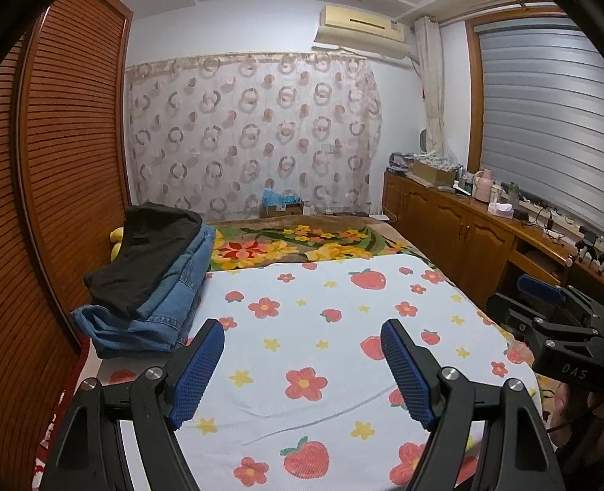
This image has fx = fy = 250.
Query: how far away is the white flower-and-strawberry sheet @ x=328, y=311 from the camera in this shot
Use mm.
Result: About 410 millimeters
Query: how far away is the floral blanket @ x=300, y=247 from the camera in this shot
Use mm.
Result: About 1266 millimeters
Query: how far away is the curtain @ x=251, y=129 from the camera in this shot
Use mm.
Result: About 1920 millimeters
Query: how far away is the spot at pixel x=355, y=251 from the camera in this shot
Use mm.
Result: About 1234 millimeters
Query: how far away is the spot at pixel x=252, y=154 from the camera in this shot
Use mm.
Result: About 2014 millimeters
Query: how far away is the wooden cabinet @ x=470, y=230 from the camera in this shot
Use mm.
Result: About 1333 millimeters
